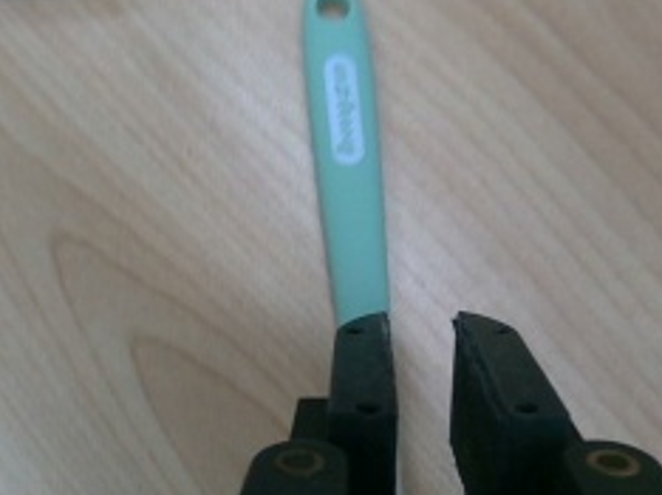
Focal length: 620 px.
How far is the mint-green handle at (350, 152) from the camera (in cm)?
14.0
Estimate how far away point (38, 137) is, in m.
0.14
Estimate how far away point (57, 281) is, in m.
0.14
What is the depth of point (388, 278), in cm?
14.2
